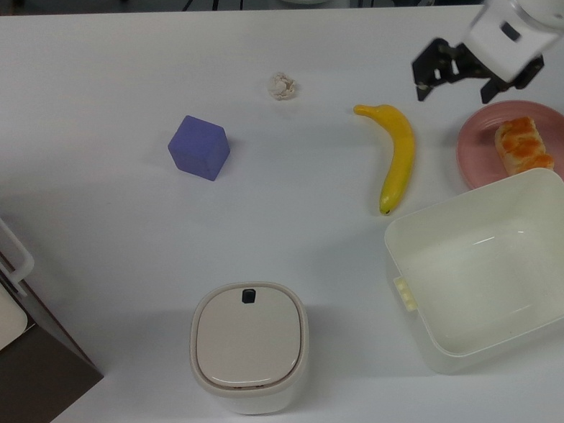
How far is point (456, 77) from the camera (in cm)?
75.2
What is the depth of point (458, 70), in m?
0.750
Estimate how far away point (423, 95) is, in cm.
80.1
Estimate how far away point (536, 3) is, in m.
0.603
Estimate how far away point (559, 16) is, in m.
0.608
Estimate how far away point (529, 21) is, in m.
0.621
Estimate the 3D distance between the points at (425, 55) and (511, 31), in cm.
13.7
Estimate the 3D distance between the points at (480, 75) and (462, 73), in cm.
3.4
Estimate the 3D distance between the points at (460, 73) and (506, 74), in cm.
12.5
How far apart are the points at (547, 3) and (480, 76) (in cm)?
17.4
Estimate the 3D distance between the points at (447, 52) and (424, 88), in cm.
7.7
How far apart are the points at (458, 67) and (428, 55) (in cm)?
3.9
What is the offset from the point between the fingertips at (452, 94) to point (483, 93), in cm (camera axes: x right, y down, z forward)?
4.2, -0.4, 1.1
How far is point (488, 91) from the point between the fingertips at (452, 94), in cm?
4.7
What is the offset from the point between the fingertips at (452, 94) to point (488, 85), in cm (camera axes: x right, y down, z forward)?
4.7, -1.0, -0.5
